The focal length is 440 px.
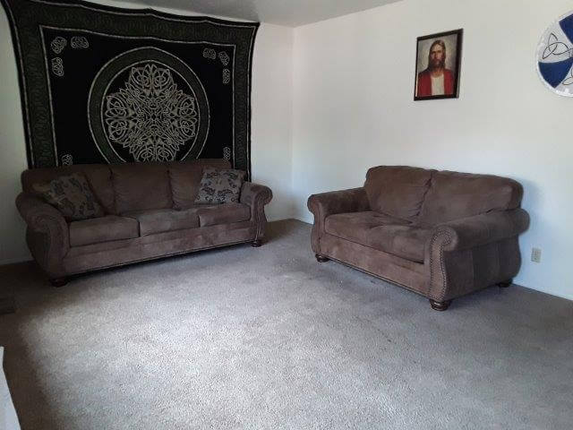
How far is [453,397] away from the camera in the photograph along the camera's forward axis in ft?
6.88

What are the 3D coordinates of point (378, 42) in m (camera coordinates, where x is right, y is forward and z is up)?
(0.92, 4.40, 1.72)

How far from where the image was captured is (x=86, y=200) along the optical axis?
3771 mm

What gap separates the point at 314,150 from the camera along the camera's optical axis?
5.41m

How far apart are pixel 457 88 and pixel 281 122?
2379mm

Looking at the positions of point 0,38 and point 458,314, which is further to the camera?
point 0,38

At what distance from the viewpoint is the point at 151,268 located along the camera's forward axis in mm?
3891

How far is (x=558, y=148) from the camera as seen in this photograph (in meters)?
3.18

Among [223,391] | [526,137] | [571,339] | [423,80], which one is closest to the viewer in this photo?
[223,391]

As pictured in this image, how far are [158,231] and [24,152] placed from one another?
143 cm

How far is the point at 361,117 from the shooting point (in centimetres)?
472

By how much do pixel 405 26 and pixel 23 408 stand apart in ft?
13.4

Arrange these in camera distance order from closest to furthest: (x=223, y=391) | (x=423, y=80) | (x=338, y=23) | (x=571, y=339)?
(x=223, y=391)
(x=571, y=339)
(x=423, y=80)
(x=338, y=23)

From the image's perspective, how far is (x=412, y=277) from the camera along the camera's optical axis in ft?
10.3

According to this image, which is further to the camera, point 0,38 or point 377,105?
point 377,105

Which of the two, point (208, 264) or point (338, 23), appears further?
point (338, 23)

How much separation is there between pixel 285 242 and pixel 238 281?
124 cm

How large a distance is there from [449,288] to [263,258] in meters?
1.80

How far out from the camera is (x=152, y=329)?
2.76 m

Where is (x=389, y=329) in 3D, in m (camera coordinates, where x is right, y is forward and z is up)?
(0.65, 2.79, -0.72)

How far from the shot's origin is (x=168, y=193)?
4.46m

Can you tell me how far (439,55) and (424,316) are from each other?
2.30 meters

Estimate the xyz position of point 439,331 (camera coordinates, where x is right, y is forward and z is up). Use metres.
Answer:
(0.96, 2.75, -0.73)
